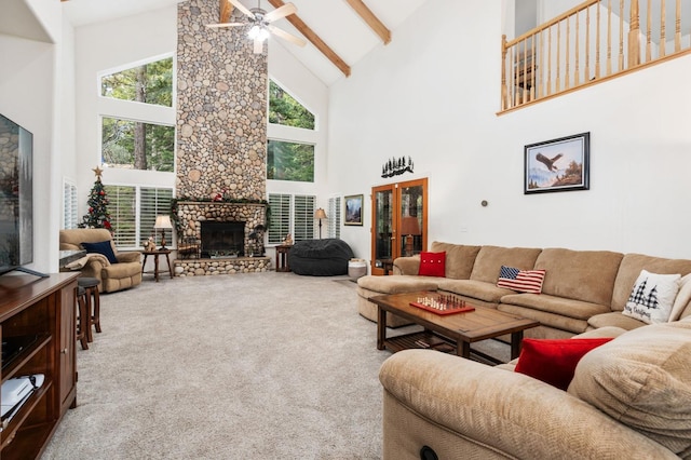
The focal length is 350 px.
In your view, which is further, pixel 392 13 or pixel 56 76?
pixel 392 13

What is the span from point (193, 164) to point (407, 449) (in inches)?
312

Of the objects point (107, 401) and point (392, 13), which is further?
point (392, 13)

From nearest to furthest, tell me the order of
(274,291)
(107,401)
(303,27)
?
1. (107,401)
2. (274,291)
3. (303,27)

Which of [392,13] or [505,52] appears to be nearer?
[505,52]

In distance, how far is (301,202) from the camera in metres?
9.20

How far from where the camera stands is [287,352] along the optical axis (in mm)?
3119

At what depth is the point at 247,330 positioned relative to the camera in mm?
3721

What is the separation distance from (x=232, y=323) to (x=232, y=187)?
5015 mm

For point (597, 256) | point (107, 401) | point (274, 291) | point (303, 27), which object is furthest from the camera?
point (303, 27)

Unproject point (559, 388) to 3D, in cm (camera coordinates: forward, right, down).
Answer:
(112, 69, 51)

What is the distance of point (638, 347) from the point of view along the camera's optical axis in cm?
84

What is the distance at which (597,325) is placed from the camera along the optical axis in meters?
2.71

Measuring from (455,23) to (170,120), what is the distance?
607 cm

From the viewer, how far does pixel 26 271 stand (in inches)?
81.3

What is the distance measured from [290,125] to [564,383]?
8909mm

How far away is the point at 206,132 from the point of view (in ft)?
26.4

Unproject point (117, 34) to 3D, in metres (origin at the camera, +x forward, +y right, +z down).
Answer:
(7.11, -4.66, -4.00)

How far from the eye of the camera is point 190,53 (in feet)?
25.8

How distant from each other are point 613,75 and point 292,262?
248 inches

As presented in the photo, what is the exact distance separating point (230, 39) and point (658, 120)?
329 inches

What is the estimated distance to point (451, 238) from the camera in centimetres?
553

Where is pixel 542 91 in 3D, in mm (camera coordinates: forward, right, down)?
(4359, 2465, -1735)
